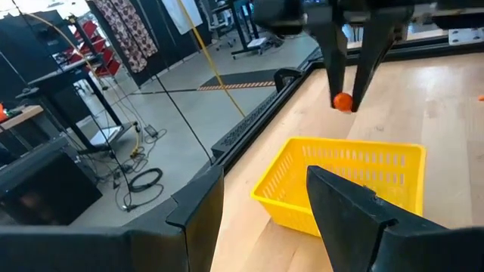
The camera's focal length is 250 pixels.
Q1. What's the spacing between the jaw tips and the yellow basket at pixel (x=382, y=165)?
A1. I estimate 21.7 cm.

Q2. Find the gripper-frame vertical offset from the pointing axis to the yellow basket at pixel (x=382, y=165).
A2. Go 6.6 cm down.

